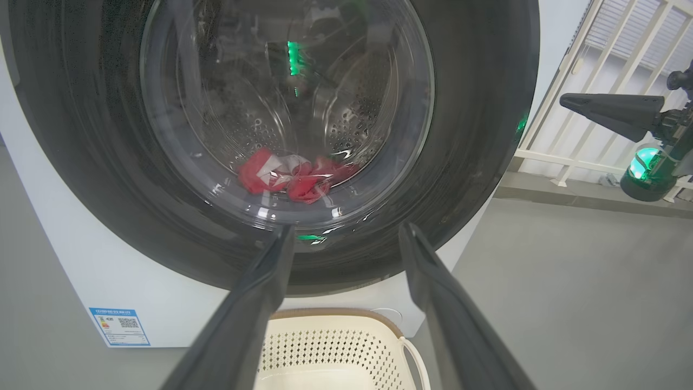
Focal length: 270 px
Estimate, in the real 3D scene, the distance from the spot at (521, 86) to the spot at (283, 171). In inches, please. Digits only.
13.1
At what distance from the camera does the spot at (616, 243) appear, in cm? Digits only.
123.5
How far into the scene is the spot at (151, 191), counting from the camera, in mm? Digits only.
289
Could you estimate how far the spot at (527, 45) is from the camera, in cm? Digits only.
23.5
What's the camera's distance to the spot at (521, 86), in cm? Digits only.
25.8
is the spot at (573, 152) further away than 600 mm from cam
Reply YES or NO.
YES
